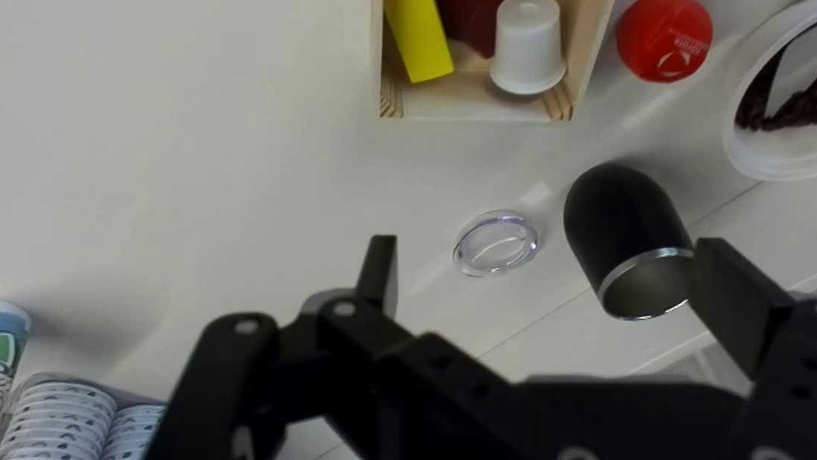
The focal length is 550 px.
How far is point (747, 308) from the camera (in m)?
0.13
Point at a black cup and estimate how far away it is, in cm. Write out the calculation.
Pixel: (628, 238)
Edge pixels: (592, 169), (666, 312)
Span in pixels = √((666 − 592)² + (312 − 169)²) = 161 px
Physical span ≈ 12.6 cm
Depth = focal length × physical span ÷ span in pixels = 550 × 12.6 ÷ 161 = 43.0 cm
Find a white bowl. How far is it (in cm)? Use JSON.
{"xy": [790, 153], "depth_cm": 42.7}
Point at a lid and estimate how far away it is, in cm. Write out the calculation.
Pixel: (496, 246)
Edge pixels: (453, 256), (533, 229)
Span in pixels = √((533 − 453)² + (256 − 229)²) = 84 px
Physical span ≈ 7.9 cm
Depth = focal length × physical span ÷ span in pixels = 550 × 7.9 ÷ 84 = 51.7 cm
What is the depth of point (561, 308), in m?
0.60
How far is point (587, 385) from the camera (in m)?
0.10
